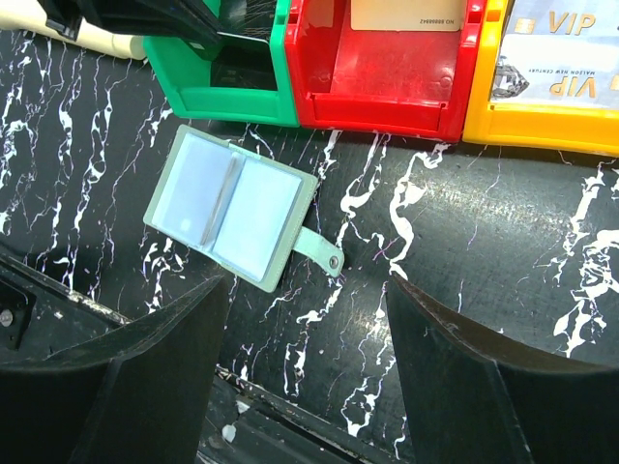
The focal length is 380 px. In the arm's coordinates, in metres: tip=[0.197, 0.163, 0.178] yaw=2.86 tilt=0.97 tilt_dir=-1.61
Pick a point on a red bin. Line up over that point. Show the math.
Red bin: at (383, 81)
Spot straight below the gripper: (378, 273)
Gap right in the picture ~ 0.007 m
Gap up in the picture ~ 0.154 m
Picture right, in the arm's axes = (cos(yaw), sin(yaw)) = (cos(2.86), sin(2.86)) = (-0.961, 0.278)
Picture up, in the arm's axes = (-sin(yaw), cos(yaw)) = (-0.278, -0.961)
Move = gap right * picture right + gap up * picture up = 0.007 * (-0.961, 0.278) + 0.154 * (-0.278, -0.961) = (-0.050, -0.146) m
Target = tip + move = (0.197, 0.163) + (-0.050, -0.146) = (0.147, 0.017) m
Length of the move = sqrt((-0.050)**2 + (-0.146)**2) = 0.154 m
Lined up before moving (within 0.02 m)? 0.154 >= 0.02, so no
